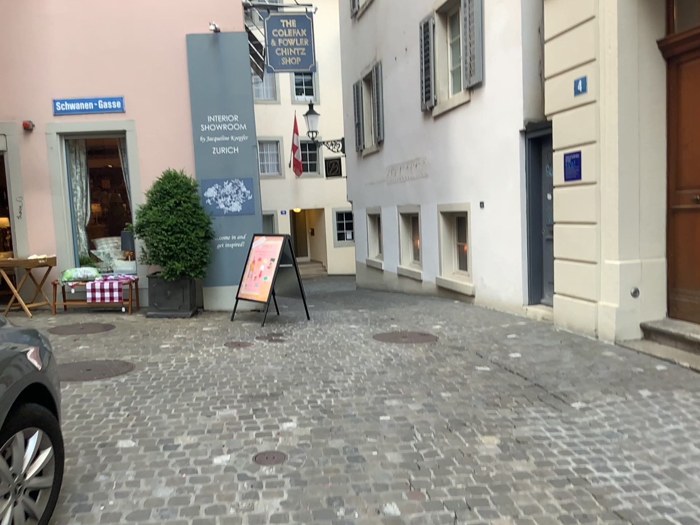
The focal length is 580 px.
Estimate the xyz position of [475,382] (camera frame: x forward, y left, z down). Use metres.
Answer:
(4.29, -0.97, 0.89)

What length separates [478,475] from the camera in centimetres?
287

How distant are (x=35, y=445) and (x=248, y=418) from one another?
144cm

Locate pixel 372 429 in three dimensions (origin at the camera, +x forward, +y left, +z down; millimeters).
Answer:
(3414, -163, 977)

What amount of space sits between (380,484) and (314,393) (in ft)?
4.30

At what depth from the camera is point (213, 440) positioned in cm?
324

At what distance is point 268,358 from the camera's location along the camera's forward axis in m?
4.92

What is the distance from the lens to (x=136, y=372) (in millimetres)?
4480

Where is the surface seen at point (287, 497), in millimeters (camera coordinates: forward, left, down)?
(2641, 259, 1066)

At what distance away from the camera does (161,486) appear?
2723mm

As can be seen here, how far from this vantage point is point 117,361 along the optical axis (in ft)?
15.6

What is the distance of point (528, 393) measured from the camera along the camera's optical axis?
4.05 meters

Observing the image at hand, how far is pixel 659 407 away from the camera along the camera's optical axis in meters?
3.76

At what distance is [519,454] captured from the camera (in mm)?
3111
